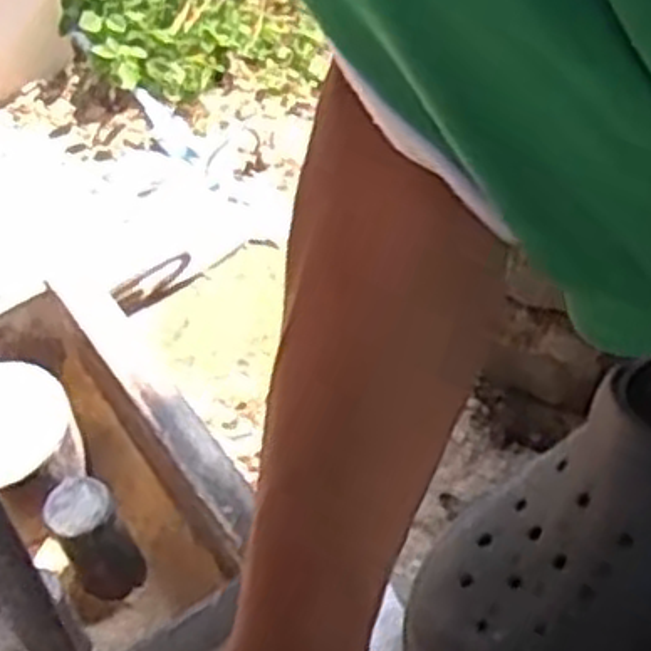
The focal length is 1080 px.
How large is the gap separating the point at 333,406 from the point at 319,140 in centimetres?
11.6

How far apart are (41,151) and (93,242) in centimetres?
10.8

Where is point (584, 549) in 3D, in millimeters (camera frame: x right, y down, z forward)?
(111, 95, 497)

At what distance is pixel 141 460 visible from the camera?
1.912 ft

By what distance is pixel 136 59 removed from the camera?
840 mm

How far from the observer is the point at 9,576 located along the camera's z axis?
20.4cm

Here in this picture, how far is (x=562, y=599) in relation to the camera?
19.41 inches

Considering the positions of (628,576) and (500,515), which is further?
(500,515)

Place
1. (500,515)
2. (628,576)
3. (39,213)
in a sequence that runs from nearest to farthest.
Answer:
1. (628,576)
2. (500,515)
3. (39,213)

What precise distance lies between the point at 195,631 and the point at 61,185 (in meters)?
0.460

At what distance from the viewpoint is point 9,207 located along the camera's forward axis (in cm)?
80.8

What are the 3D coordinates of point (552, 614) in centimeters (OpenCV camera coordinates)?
(9.5, 12.1, 49.1)

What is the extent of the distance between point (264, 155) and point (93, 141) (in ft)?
0.457

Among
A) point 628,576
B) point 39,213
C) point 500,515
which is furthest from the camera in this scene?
point 39,213

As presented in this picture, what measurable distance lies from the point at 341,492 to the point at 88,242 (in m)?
0.512

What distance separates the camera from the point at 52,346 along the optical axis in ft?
1.957

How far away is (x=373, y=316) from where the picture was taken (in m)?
0.352

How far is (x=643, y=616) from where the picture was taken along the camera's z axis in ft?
1.622

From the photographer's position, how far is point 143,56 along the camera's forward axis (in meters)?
0.845

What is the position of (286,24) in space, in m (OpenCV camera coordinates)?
(-0.035, -0.273, 0.956)

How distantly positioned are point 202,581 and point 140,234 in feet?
1.066

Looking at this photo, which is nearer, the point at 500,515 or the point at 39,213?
the point at 500,515
